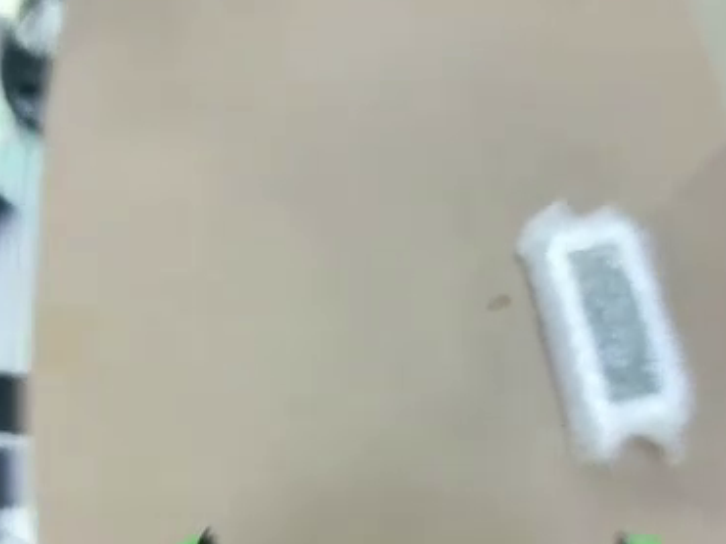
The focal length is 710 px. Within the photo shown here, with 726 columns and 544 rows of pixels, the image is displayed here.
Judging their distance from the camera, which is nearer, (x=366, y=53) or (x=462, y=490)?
(x=462, y=490)

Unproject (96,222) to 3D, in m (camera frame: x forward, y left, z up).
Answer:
(0.534, 0.209, 0.042)

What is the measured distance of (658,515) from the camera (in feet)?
1.512

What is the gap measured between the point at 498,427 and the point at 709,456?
16.6cm

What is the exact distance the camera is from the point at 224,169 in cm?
54.7

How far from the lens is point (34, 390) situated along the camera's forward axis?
0.493 m

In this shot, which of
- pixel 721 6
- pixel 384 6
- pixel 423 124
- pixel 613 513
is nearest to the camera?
pixel 613 513

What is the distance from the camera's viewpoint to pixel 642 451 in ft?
1.562

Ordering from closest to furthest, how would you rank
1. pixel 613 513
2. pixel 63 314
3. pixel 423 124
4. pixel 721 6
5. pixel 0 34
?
pixel 613 513
pixel 63 314
pixel 423 124
pixel 0 34
pixel 721 6

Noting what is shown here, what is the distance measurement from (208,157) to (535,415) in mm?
317

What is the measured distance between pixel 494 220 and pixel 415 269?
72 millimetres

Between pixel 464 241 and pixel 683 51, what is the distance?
0.288 metres

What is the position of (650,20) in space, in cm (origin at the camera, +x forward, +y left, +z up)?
(59.6, -26.2, 23.8)

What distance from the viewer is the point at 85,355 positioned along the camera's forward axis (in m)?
0.501

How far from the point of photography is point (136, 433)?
1.582 ft

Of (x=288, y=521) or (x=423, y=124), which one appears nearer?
(x=288, y=521)

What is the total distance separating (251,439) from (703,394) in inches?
13.22

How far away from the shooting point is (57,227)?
534 mm

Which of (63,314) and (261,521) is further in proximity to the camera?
(63,314)

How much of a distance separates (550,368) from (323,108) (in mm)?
269

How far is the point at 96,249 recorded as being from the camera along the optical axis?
20.75 inches

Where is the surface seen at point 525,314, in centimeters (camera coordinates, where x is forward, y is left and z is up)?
(50.8, -11.8, -3.0)

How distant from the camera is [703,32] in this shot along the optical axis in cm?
59.4
